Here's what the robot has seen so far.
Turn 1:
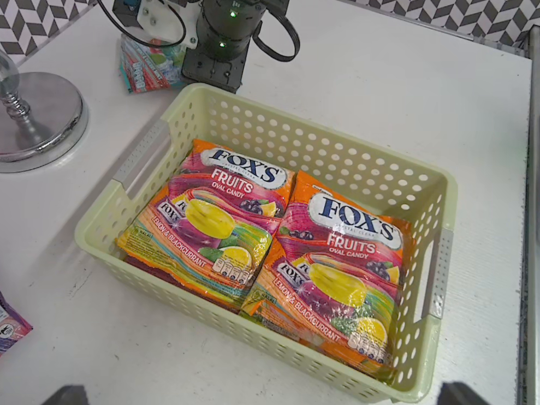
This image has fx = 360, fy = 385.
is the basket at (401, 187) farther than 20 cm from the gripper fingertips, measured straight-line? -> yes
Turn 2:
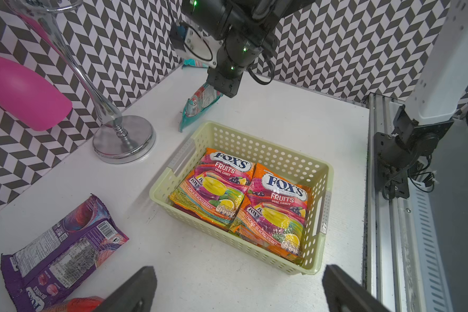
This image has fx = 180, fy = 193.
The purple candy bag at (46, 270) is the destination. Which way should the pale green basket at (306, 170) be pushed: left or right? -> left
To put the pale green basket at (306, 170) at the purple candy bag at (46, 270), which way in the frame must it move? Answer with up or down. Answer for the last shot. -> down
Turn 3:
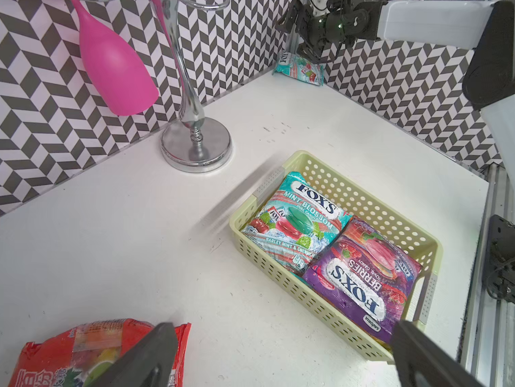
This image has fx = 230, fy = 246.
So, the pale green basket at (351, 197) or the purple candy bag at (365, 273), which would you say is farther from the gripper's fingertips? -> the pale green basket
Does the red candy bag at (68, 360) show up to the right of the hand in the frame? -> no
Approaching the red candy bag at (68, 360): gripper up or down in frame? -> down
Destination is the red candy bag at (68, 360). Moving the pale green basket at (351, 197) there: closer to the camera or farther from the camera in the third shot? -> closer
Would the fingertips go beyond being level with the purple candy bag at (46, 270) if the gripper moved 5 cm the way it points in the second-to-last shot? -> no
